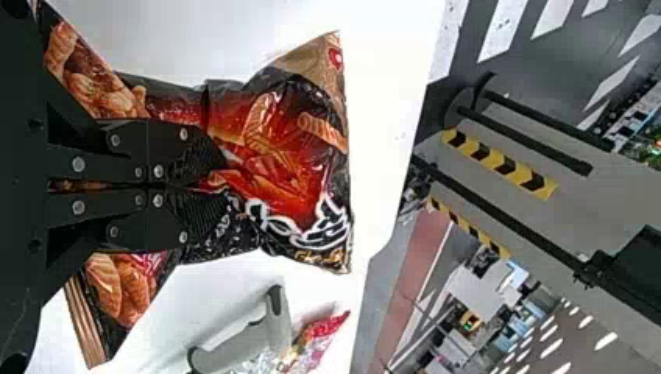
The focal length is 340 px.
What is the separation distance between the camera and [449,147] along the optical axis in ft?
8.102

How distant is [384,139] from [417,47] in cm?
13.7

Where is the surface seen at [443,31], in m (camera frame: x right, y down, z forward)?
(0.589, -0.803, 1.755)

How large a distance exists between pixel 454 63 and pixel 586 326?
8.937m

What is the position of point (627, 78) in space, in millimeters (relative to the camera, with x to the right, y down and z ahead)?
(6160, -2221, 6957)

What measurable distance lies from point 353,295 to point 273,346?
0.432 metres

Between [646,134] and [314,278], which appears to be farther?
[646,134]

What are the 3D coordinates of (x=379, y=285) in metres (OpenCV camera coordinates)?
(0.526, 1.085, 3.640)

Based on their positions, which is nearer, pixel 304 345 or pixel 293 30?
pixel 293 30

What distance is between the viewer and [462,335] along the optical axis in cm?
874.1

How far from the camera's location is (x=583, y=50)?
12.071 feet

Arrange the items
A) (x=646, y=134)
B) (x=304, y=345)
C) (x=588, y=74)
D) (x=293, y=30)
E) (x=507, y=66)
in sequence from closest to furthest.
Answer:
(x=293, y=30) < (x=304, y=345) < (x=507, y=66) < (x=588, y=74) < (x=646, y=134)

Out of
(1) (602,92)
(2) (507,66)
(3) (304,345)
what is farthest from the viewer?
(1) (602,92)

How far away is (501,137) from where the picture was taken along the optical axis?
2.381 metres

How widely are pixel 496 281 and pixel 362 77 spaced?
272.72 inches

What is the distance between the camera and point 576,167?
6.098 ft

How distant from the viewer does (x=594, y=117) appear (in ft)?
22.890

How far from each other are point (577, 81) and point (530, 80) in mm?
1837

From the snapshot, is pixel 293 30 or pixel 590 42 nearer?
pixel 293 30

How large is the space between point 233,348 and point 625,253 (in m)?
1.444

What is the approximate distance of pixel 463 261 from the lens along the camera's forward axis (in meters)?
6.306

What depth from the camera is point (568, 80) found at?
394.7 centimetres

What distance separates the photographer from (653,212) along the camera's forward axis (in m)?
1.939
